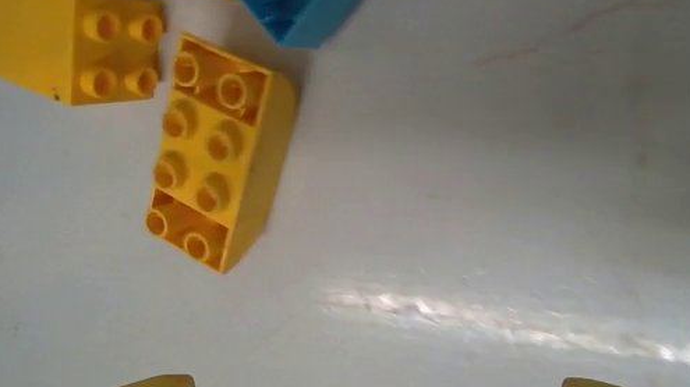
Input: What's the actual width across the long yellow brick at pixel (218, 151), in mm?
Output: Approximately 36 millimeters.
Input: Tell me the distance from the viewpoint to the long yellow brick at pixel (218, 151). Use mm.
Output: Depth: 151 millimeters.
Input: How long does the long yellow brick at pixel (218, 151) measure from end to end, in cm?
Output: Maybe 5.9 centimeters.
